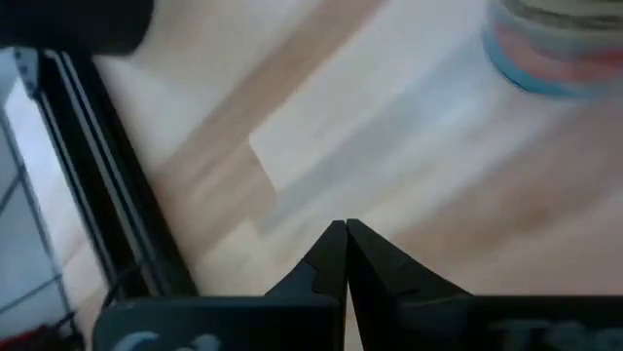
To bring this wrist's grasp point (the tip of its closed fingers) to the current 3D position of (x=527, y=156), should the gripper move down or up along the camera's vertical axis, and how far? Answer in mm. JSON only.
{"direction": "up", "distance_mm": 29}

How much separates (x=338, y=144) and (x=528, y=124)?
9.1cm

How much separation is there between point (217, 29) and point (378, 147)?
146mm

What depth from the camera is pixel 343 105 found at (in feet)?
0.582

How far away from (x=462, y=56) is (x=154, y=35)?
9.27 inches

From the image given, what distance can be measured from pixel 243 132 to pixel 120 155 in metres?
0.127

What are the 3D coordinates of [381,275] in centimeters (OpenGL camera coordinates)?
(1.4, -2.0, -6.7)

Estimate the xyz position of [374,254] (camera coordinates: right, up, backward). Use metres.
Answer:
(0.015, -0.019, -0.077)

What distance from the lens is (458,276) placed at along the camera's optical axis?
150 millimetres

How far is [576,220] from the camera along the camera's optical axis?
0.422 ft

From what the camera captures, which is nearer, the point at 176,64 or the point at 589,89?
the point at 589,89

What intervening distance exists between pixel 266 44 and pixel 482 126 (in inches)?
5.42

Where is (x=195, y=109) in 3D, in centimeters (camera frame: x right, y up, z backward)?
(-8.9, 5.1, -23.4)

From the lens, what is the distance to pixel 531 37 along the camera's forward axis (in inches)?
5.32

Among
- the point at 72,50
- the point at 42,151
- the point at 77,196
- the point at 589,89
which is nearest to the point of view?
the point at 589,89

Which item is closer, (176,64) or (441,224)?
(441,224)

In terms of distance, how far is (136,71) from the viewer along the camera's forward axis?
268 mm

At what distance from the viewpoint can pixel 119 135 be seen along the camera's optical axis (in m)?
0.272

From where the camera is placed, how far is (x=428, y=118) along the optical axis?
0.511 ft

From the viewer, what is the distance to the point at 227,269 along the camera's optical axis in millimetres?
222

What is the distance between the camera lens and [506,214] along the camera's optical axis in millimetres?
141

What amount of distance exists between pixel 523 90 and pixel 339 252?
0.386 ft

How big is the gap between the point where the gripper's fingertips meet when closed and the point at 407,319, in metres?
0.057

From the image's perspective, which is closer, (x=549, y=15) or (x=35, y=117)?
(x=549, y=15)

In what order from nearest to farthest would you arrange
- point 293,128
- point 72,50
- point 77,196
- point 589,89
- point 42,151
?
point 589,89, point 293,128, point 72,50, point 77,196, point 42,151

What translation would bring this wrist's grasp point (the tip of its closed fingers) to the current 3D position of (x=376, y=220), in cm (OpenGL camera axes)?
(2.3, -0.4, -6.0)

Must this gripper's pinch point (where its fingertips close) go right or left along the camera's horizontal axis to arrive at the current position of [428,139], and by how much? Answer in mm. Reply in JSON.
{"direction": "right", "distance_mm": 46}
